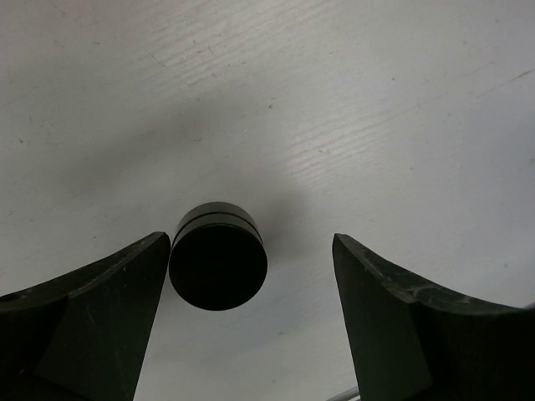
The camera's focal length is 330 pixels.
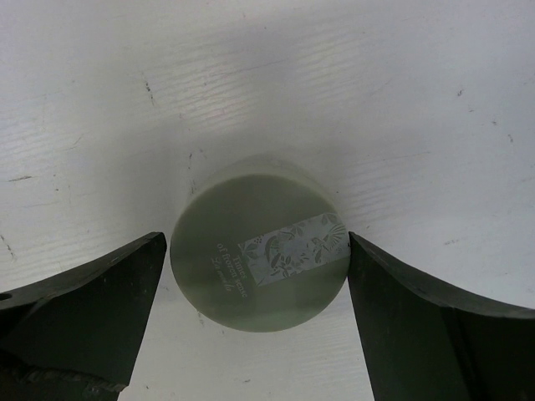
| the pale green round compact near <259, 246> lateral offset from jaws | right 0.003 meters |
